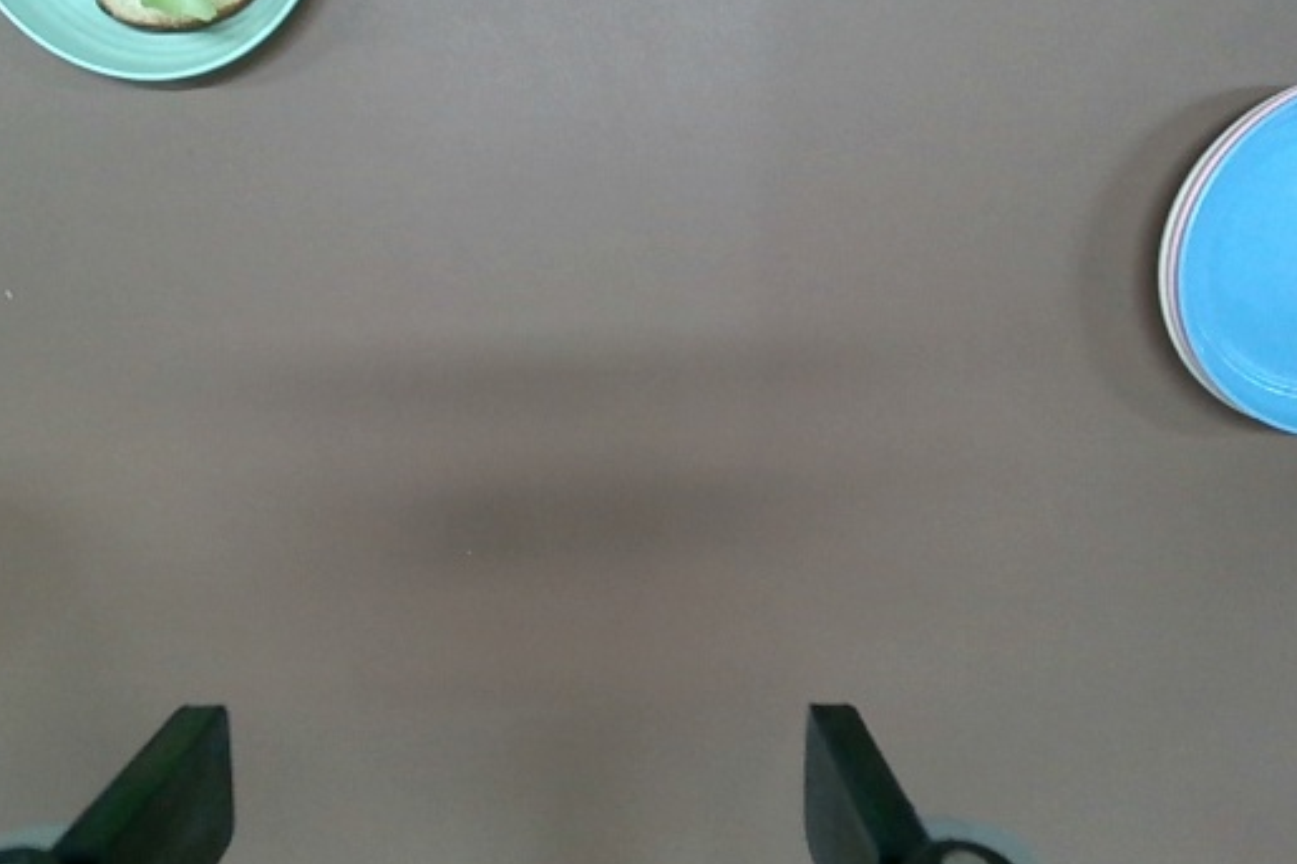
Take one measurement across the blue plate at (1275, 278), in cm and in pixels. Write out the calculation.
True size ~ 17.4 cm
Edges: (1276, 109), (1276, 424)
Size in pixels = 424 - 109 = 315 px
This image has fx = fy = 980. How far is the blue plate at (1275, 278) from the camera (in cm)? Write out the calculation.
Depth = focal length * true size / size in pixels = 980 * 17.4 / 315 = 54.1 cm
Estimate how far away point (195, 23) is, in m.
0.519
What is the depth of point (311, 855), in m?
0.637
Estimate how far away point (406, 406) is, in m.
0.574
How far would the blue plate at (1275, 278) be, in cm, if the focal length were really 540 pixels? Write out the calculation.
Depth = focal length * true size / size in pixels = 540 * 17.4 / 315 = 29.8 cm
